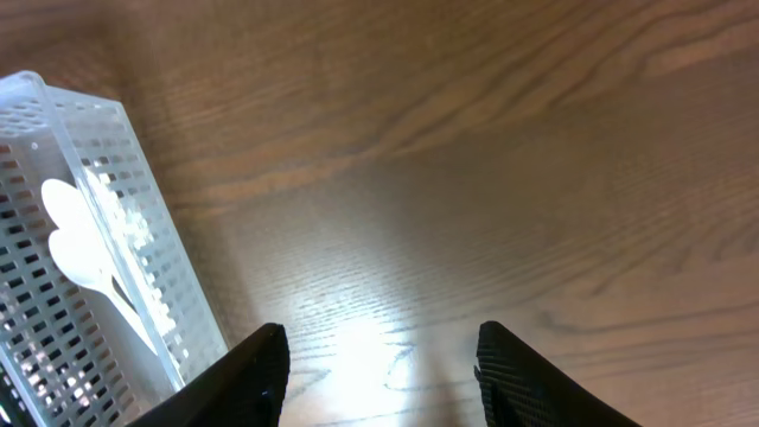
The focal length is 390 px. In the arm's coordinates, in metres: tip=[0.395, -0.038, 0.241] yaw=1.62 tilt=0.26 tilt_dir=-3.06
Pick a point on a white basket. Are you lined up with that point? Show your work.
White basket: pixel (80, 371)
Going straight down, the gripper lands at: (379, 202)
Gap right in the picture ≈ -0.261 m
Gap up in the picture ≈ -0.148 m
Picture right, in the arm's axes = (cos(yaw), sin(yaw)) = (cos(1.62), sin(1.62)) = (-0.049, 0.999)
Picture up, in the arm's axes = (-sin(yaw), cos(yaw)) = (-0.999, -0.049)
Move = gap right * picture right + gap up * picture up = -0.261 * (-0.049, 0.999) + (-0.148) * (-0.999, -0.049) = (0.161, -0.253) m
Goal = tip + move = (0.395, -0.038) + (0.161, -0.253) = (0.556, -0.291) m
Length of the move = sqrt(0.161^2 + (-0.253)^2) = 0.300 m
Lined up (within 0.02 m)? 0.300 >= 0.02, so no
